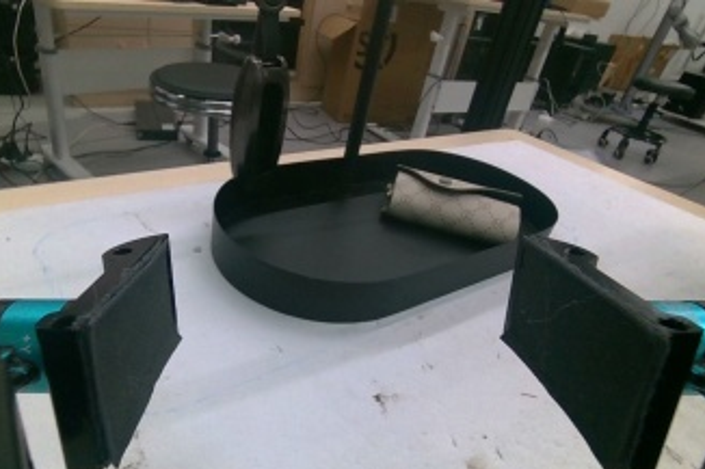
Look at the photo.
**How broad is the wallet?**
About 4.4 centimetres across.

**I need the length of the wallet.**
10.6 centimetres end to end.

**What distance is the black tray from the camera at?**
Close to 32.4 centimetres.

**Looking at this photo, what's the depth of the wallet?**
Roughly 37.2 centimetres.

